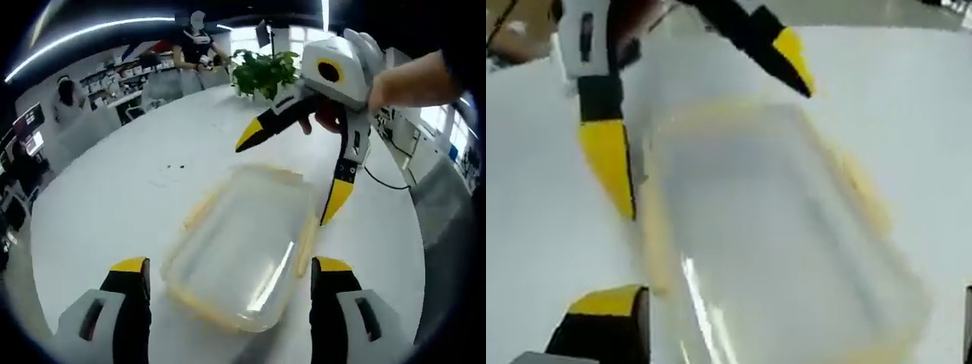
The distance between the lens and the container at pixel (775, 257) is 22 centimeters.
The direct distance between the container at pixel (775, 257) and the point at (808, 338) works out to 6 centimeters.
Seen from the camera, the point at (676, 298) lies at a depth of 20 centimeters.
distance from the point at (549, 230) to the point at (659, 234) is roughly 9 centimeters
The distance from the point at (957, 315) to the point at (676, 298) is 19 centimeters.
